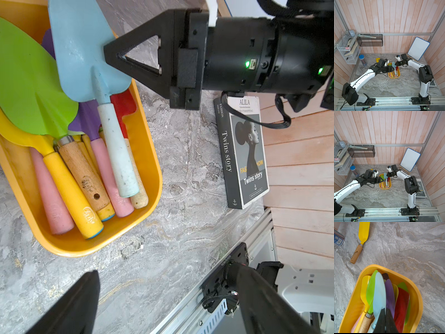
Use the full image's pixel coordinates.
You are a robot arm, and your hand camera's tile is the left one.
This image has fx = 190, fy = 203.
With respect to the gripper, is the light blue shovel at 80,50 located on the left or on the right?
left
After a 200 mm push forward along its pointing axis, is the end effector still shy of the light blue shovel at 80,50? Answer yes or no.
no
